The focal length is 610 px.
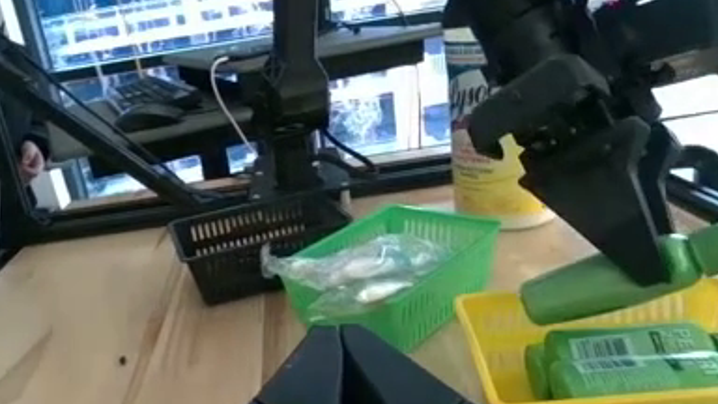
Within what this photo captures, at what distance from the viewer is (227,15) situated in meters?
3.47

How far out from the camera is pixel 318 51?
4.073 ft

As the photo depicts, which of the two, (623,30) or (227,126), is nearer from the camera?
(623,30)

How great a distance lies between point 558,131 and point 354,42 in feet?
3.32

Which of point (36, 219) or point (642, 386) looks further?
point (36, 219)

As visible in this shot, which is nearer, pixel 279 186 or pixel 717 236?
pixel 717 236

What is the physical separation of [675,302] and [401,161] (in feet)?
1.69

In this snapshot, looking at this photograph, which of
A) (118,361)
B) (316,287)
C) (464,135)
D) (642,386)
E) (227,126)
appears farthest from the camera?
(227,126)

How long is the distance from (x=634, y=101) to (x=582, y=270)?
0.288ft

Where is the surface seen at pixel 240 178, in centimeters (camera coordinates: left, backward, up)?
(17.7, -89.2, 3.4)

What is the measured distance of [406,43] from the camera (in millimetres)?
1292

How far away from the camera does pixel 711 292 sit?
37.0 cm

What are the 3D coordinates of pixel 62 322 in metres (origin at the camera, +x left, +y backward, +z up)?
(0.277, -0.533, -0.112)

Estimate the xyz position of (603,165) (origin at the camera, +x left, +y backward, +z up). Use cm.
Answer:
(-11.3, -30.1, 1.6)

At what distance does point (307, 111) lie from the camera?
2.265 ft

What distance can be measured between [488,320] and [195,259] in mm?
265

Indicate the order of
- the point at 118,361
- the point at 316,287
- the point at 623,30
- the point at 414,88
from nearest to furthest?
the point at 623,30 → the point at 316,287 → the point at 118,361 → the point at 414,88

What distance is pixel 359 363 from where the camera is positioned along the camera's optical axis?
0.09 m

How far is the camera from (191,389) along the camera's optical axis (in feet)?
1.36

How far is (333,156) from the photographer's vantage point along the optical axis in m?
0.79

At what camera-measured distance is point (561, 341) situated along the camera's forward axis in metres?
0.33

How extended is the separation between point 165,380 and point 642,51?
14.27 inches

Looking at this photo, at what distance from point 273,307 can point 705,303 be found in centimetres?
31.4
